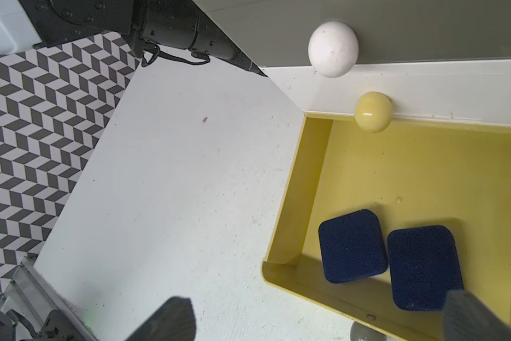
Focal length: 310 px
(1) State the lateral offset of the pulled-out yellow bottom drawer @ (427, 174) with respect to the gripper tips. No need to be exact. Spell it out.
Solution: Right one hundred fifteen millimetres.
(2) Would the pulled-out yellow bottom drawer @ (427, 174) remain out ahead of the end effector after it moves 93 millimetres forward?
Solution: Yes.
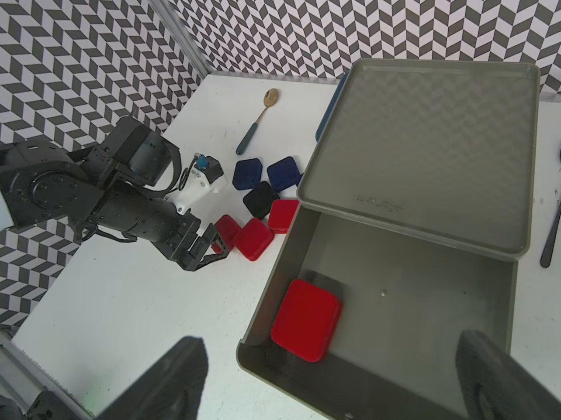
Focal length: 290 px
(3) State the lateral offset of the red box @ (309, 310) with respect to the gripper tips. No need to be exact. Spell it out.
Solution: Left nine millimetres.
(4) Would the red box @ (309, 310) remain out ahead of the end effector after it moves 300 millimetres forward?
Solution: No.
